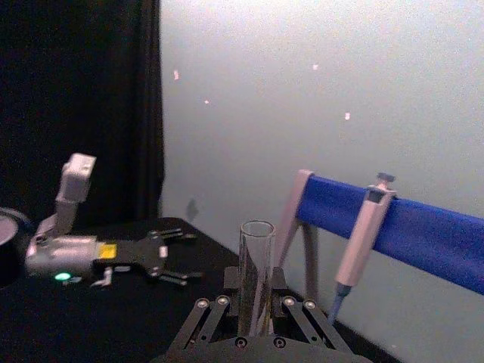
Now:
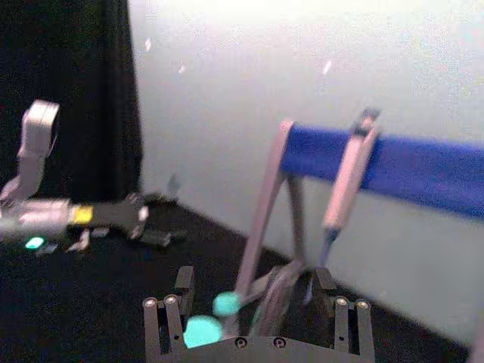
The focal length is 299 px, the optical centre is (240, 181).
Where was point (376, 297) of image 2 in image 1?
[387, 348]
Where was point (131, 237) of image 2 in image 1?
[151, 274]
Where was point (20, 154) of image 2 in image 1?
[57, 200]
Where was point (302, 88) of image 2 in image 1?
[320, 134]
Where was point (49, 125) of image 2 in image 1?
[86, 178]
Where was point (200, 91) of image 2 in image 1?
[221, 126]
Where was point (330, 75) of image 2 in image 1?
[349, 125]
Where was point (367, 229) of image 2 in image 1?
[380, 279]
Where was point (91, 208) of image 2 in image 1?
[115, 245]
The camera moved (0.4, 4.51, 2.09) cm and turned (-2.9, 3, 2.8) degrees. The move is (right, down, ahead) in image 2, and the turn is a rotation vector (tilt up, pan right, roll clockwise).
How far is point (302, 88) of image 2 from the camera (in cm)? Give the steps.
Match in image 1: (320, 134)
Lens distortion: small
Corrected for the turn = (320, 134) rotated by (2.9, -3, -2.8) degrees = (301, 116)
Shift in y = 116 - 88 = 28 px
Pixels from centre = 116 - 181 = -65 px
Depth = (focal length × move down - pixels from centre × move ahead) / shift = (299 × 4.51 - (-65) × 2.09) / 28 = (1348.49 - (-135.85)) / 28 = 1484.34 / 28 = 53.0 cm
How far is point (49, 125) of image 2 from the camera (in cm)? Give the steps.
Match in image 1: (86, 178)
Lens distortion: small
Corrected for the turn = (86, 178) rotated by (2.9, -3, -2.8) degrees = (65, 171)
Shift in y = 171 - 125 = 46 px
Pixels from centre = 171 - 181 = -10 px
Depth = (focal length × move down - pixels from centre × move ahead) / shift = (299 × 4.51 - (-10) × 2.09) / 46 = (1348.49 - (-20.9)) / 46 = 1369.39 / 46 = 29.8 cm
